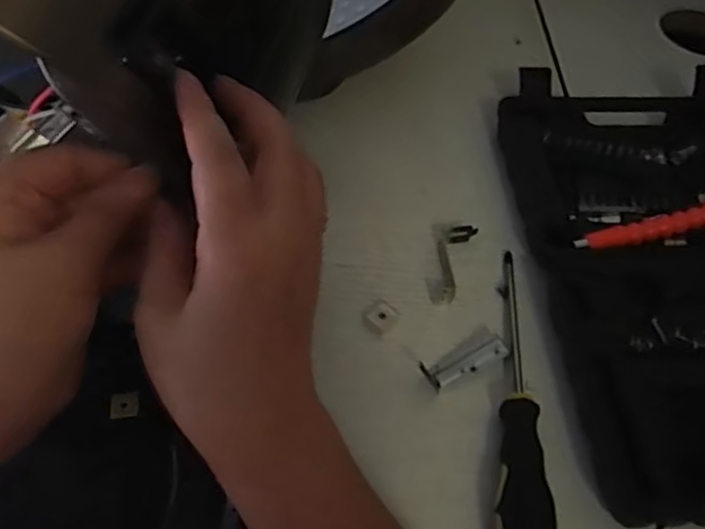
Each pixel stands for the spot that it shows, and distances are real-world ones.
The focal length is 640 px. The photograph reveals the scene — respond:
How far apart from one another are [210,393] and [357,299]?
0.204m

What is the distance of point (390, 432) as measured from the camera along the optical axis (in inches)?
14.37

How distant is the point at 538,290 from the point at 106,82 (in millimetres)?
290

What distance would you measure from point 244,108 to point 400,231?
21.9 cm

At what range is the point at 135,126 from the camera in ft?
0.828

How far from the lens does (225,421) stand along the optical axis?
8.87 inches

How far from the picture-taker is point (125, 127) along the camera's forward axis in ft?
0.827

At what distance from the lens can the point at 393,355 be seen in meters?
0.396

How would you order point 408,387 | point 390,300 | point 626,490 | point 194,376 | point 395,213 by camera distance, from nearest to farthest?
point 194,376
point 626,490
point 408,387
point 390,300
point 395,213

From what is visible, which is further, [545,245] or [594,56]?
[594,56]

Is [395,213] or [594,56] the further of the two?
[594,56]

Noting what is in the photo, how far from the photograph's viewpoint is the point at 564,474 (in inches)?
14.11

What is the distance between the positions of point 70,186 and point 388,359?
0.215 metres

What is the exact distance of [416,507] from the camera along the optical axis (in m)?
0.336

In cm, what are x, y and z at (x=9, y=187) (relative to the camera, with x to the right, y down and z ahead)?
(-12.0, -2.6, 22.8)

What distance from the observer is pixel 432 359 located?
1.295 ft

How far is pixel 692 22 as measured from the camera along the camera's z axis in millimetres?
662

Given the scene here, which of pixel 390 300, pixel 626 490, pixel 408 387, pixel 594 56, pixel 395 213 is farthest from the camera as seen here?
pixel 594 56

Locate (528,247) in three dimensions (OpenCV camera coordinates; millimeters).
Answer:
(123, -11, 439)

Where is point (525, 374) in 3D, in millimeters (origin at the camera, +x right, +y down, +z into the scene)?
(110, 70, 397)

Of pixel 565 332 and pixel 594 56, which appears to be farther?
pixel 594 56

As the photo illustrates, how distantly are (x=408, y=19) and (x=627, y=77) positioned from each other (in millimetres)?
238
